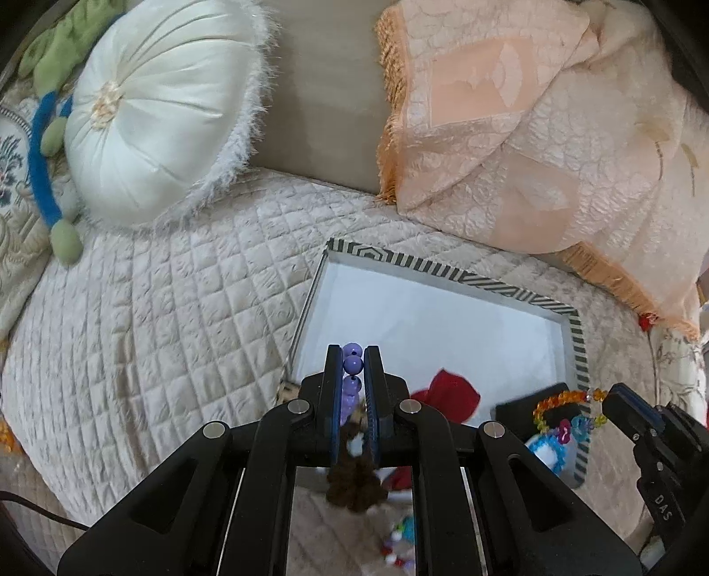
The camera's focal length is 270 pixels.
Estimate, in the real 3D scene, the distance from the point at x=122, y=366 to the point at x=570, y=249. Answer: roughly 58.3 cm
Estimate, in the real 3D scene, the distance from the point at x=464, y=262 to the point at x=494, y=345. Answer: roughly 11.4 cm
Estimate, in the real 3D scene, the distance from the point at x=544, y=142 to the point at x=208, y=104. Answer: roughly 38.2 cm
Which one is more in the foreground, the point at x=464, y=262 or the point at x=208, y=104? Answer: It looks like the point at x=208, y=104 is nearer.
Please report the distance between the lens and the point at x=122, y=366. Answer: It's roughly 20.2 cm from the lens.
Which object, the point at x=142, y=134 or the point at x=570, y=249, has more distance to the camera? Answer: The point at x=570, y=249, it's more distant.
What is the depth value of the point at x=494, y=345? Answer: The depth is 26.6 cm.
